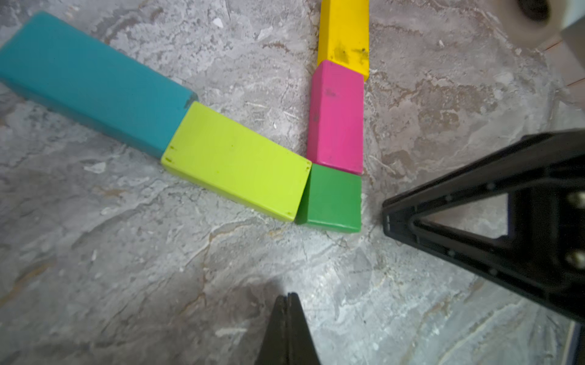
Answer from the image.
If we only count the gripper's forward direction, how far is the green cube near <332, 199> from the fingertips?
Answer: Approximately 0.024 metres.
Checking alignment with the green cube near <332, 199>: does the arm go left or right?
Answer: Right.
